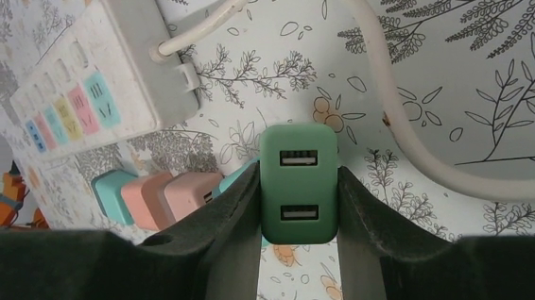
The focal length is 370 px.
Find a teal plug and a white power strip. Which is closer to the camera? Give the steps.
Teal plug: at (299, 152), depth ≈ 12.3 cm
White power strip: at (97, 92), depth ≈ 23.7 cm
Depths: 12.3 < 23.7
Closer to the camera: teal plug
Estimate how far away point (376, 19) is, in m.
0.120
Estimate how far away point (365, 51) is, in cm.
14.0
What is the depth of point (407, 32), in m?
0.127
